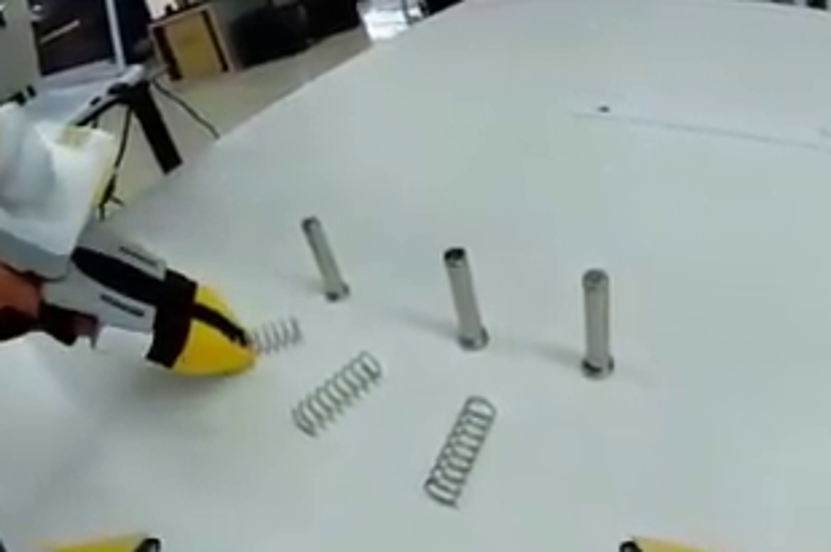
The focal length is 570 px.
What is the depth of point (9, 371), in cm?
42.1
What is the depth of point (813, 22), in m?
0.619
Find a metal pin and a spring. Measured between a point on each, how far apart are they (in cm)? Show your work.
Metal pin: pixel (473, 330), depth ≈ 29.6 cm
Spring: pixel (360, 371), depth ≈ 31.1 cm
Offset in the image plane ≈ 6.4 cm
Depth offset = 31.1 − 29.6 = 1.5 cm
Straight-line distance = √(offset in the image plane² + depth offset²) = √(6.4² + 1.5²) = 6.6 cm
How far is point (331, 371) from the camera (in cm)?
31.8
